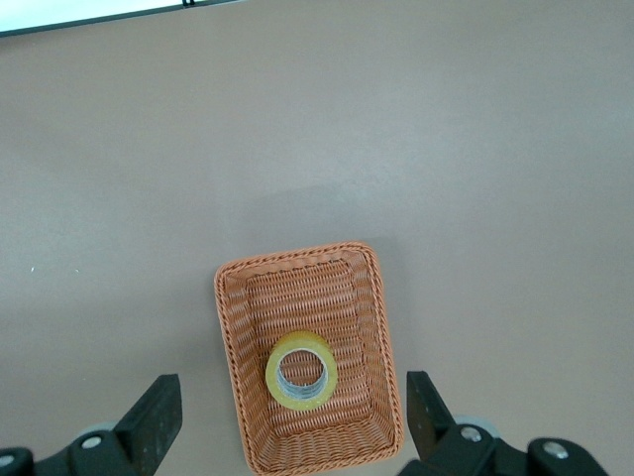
Prompt: Teleop here, how wide is the tape located at x=295, y=397 so I can set the jaws (cm)? Roughly is fine. Leave out the unit.
Response: 11

